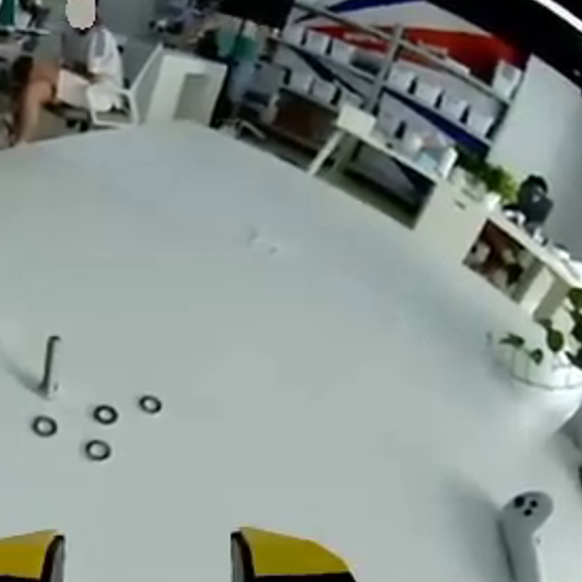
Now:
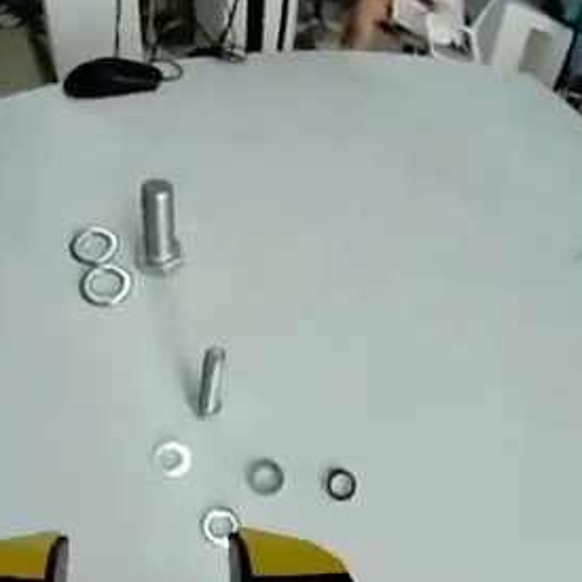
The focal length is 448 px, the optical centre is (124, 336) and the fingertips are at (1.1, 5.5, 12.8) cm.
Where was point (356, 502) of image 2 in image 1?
[165, 412]
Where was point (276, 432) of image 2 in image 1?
[101, 388]
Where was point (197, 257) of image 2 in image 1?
out of view
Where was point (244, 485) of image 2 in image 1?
[94, 423]
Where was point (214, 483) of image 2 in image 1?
[78, 430]
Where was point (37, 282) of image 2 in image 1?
out of view
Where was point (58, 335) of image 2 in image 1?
out of view
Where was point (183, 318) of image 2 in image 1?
[6, 348]
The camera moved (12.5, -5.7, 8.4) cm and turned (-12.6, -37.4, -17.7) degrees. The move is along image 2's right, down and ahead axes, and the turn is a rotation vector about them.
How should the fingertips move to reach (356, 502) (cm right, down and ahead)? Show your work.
Same point in image 1: (165, 412)
Lens distortion: too large to triangulate
Estimated depth ≈ 20.6 cm
Right of the camera ≈ 12.5 cm
Down from the camera ≈ 9.0 cm
From the fingertips = (right, down, depth) - fingertips = (12.5, 9.0, 20.6) - (1.1, 5.5, 12.8) = (11.4, 3.5, 7.8) cm
Between the fingers? no
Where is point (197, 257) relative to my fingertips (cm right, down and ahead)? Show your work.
Same point in image 1: out of view, so can't triangulate
Estimated depth ≈ 30.8 cm
Right of the camera = (x - centre x) · depth / focal length = (197 - 124) · 30.8 / 448 = 5.0 cm
Down from the camera = (y - centre y) · depth / focal length = (257 - 336) · 30.8 / 448 = -5.4 cm
From the fingertips = (right, down, depth) - fingertips = (5.0, -5.4, 30.8) - (1.1, 5.5, 12.8) = (3.9, -10.9, 18.0) cm
Between the fingers? no
